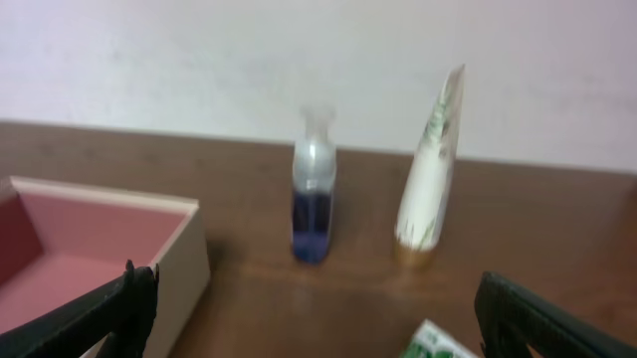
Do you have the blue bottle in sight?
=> yes
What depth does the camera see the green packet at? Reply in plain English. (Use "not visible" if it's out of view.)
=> The green packet sits 24.8 cm from the camera.
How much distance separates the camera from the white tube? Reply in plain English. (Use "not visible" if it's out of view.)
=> The estimated depth of the white tube from the camera is 30.4 cm.
